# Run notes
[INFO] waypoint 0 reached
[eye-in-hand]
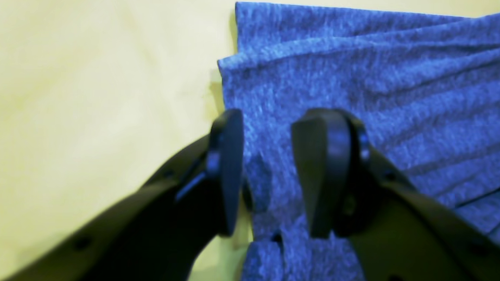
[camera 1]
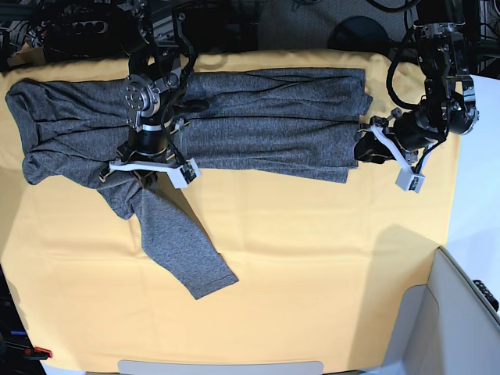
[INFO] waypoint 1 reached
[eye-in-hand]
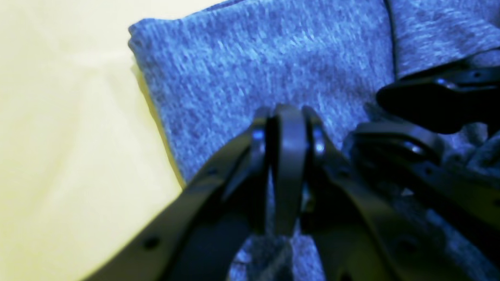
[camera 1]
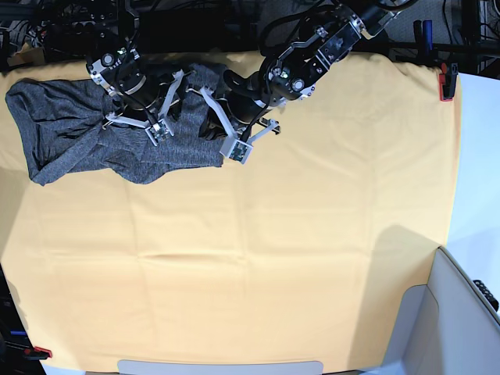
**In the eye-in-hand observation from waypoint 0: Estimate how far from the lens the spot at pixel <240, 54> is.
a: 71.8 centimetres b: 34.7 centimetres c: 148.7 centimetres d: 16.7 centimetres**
d

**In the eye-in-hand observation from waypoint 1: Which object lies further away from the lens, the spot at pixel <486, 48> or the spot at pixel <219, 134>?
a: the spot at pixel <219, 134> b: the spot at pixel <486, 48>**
b

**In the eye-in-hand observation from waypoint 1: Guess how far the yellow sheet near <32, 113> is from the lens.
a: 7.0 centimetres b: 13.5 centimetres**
b

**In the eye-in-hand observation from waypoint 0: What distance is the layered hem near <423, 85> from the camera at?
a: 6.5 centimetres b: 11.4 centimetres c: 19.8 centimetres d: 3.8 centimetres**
c

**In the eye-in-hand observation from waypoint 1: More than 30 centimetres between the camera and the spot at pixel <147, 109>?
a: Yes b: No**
b

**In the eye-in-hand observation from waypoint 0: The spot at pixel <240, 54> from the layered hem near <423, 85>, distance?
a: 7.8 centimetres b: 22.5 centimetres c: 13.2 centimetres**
c

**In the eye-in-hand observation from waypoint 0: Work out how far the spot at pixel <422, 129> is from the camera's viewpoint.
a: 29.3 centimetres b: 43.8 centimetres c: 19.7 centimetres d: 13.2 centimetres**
c

